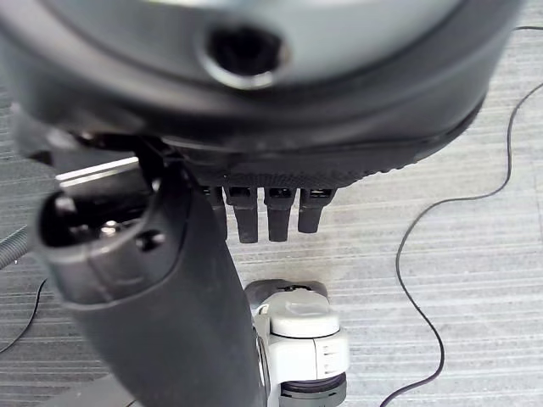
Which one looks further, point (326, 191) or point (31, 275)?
point (31, 275)

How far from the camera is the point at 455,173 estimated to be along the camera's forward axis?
616 millimetres

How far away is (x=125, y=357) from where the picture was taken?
0.201 ft

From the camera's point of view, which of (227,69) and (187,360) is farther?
(187,360)

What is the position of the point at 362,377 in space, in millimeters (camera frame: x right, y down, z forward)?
(227, 410, 638)

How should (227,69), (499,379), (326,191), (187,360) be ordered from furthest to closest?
(499,379) > (326,191) > (187,360) > (227,69)

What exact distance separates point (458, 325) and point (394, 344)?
0.512ft

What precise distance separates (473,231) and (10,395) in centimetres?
137.5

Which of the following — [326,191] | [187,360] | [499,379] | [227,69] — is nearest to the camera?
[227,69]

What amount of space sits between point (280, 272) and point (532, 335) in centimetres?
61.2

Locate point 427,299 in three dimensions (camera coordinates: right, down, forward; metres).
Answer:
(0.377, 0.211, 0.622)

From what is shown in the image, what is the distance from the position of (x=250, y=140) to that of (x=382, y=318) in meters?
0.696

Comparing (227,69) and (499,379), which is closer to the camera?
(227,69)

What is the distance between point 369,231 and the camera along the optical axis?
25.03 inches

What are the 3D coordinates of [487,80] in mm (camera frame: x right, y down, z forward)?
(52, -32, 62)

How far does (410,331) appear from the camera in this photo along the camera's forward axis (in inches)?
24.62

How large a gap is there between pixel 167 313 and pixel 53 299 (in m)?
0.916

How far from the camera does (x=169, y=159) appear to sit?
2.45 inches

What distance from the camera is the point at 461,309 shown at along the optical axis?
0.614m

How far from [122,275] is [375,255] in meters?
0.657

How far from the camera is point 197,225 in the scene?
6.6 centimetres

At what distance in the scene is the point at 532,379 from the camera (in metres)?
0.596

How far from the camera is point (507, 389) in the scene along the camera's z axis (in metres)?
0.602
